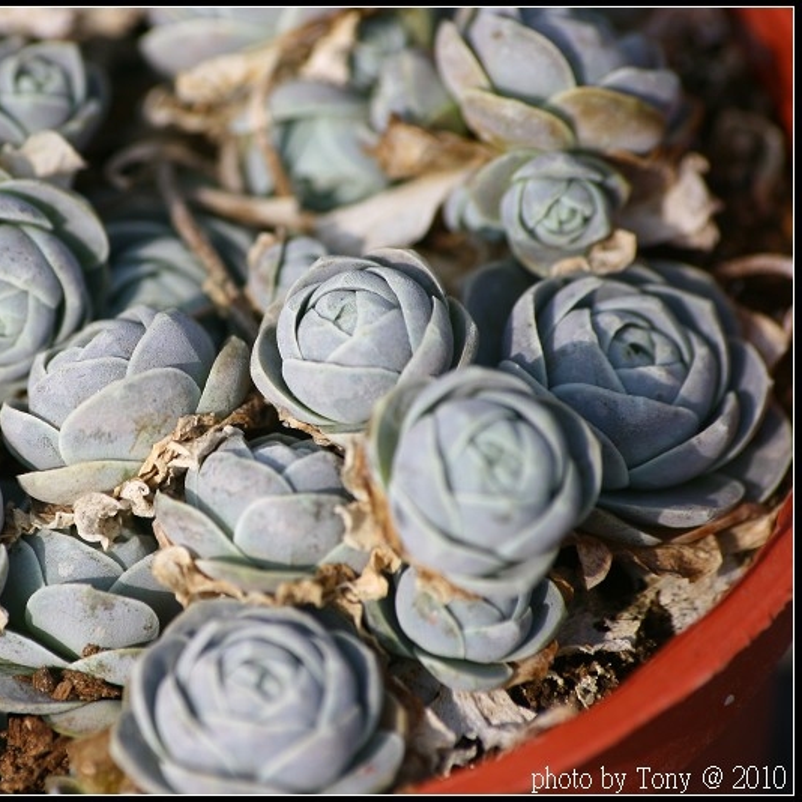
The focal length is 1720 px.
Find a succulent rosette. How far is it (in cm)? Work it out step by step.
Position in the image: (257, 708)
Opposite edges: (125, 702), (386, 717)
Size in the image = sqrt((386 - 125)^2 + (717 - 702)^2) = 261 px
True size ≈ 2.6 cm
Depth = focal length * true size / size in the image = 1720 * 2.6 / 261 = 17.1 cm
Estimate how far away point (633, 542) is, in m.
0.198
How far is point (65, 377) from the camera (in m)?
0.192
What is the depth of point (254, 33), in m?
0.241
